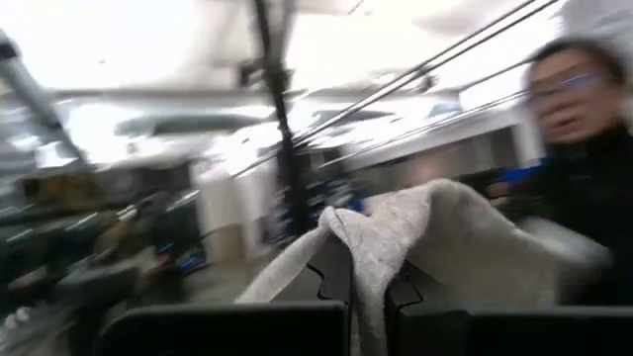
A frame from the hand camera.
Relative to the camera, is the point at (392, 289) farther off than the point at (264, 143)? No
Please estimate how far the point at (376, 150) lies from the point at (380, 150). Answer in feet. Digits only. 0.2
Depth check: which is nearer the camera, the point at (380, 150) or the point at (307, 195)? point at (307, 195)
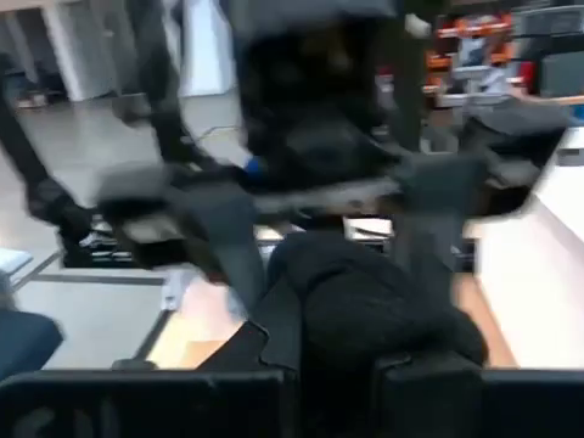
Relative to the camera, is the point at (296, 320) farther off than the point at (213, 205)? No
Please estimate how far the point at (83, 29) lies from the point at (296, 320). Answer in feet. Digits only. 20.2
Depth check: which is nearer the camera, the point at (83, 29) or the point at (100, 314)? point at (100, 314)
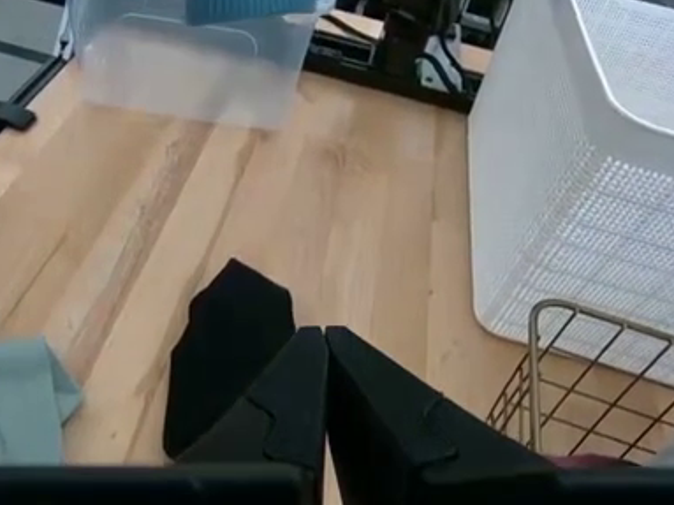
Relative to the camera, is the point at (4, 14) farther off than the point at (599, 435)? Yes
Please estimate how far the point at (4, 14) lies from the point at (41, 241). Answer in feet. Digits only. 7.6
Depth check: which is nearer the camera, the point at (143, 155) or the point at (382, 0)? point at (143, 155)
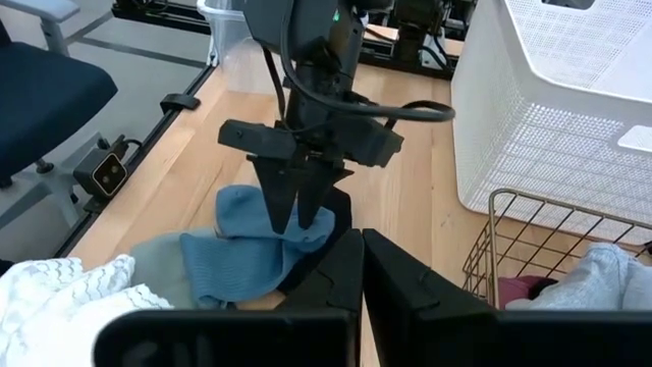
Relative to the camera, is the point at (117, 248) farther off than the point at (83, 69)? No
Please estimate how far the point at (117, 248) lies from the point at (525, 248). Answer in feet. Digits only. 1.7
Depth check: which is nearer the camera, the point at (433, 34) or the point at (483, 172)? point at (483, 172)
